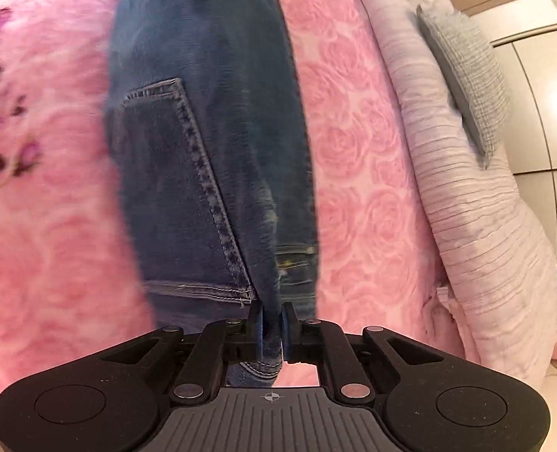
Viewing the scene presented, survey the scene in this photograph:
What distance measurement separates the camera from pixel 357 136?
0.457m

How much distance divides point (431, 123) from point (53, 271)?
63.8 cm

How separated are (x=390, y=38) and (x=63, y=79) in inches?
23.60

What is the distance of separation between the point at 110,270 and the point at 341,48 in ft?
1.759

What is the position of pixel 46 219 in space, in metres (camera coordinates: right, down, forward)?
(-0.235, -0.011, 0.219)

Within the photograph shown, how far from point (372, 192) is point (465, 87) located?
0.380m

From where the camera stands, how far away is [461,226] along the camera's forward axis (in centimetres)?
45.7

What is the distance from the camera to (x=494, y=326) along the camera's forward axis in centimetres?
41.4

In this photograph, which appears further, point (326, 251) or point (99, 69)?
point (326, 251)

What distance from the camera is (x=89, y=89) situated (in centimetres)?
24.0

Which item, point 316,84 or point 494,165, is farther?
point 494,165

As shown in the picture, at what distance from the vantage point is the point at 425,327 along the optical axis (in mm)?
547

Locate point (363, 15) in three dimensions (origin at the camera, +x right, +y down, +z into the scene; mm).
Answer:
(209, -507, 518)

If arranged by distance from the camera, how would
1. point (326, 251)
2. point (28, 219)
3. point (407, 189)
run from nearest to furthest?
point (28, 219) < point (326, 251) < point (407, 189)

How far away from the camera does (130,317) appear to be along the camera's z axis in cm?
25.8

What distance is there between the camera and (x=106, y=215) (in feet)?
0.821

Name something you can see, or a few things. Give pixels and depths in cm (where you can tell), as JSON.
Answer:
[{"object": "back pocket", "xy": [173, 191]}, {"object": "jeans", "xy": [211, 73]}, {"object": "grey pillow", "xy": [466, 77], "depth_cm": 48.2}, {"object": "duvet", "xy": [474, 221], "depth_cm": 44.4}, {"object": "blanket", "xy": [356, 168], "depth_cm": 44.8}]

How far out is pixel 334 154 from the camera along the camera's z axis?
1.396 ft
